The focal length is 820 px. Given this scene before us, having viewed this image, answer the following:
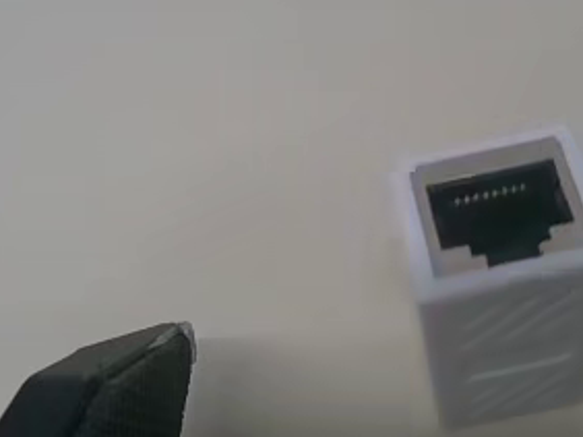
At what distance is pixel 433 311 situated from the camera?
81 mm

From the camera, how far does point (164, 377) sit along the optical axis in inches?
3.59

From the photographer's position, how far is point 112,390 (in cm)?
7.8

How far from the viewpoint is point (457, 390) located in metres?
0.093

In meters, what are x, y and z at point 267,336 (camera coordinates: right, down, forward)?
(-0.003, 0.016, 0.112)

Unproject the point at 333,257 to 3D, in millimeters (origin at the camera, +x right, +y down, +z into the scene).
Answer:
(6, 6, 116)

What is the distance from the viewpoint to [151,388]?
0.287 feet

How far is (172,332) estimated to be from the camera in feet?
0.317

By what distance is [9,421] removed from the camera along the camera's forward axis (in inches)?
2.85

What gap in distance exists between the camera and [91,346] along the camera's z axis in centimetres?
9.3

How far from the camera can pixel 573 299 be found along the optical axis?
0.082 metres
